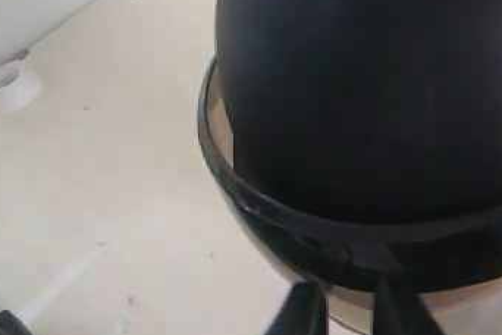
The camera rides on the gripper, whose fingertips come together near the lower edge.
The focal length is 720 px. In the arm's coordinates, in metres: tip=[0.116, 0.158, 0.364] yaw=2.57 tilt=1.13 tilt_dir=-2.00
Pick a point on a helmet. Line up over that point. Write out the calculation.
Helmet: pixel (476, 94)
Going straight down, the gripper lands: below the picture
Offset right in the picture ≈ 0.026 m
Offset up in the picture ≈ 0.104 m
Picture right, in the arm's axes = (cos(yaw), sin(yaw)) = (cos(2.57), sin(2.57)) = (-0.841, 0.541)
Picture up, in the arm's axes = (-sin(yaw), cos(yaw)) = (-0.541, -0.841)
Move = offset right × picture right + offset up × picture up = 0.026 × (-0.841, 0.541) + 0.104 × (-0.541, -0.841) = (-0.078, -0.073) m
Goal = tip + move = (0.116, 0.158) + (-0.078, -0.073) = (0.038, 0.085) m
Length of the move = √((-0.078)² + (-0.073)²) = 0.107 m
Already lined up (within 0.02 m)? 0.107 ≥ 0.02, so no
